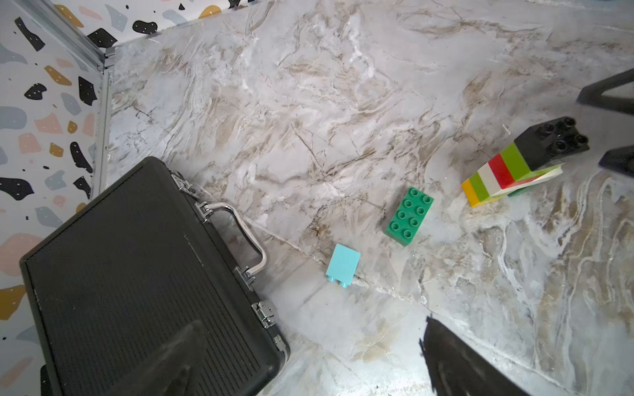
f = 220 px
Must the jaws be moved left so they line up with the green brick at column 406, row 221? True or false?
False.
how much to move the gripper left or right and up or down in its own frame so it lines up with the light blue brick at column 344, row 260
Right: 3.8 cm; down: 9.0 cm.
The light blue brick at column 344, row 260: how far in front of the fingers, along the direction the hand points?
15.2 cm.
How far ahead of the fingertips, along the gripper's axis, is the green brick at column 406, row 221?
17.3 cm.
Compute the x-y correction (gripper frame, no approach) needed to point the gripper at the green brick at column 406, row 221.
Right: 11.4 cm; down: 5.2 cm.
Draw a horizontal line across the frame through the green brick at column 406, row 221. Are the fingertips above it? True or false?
False.
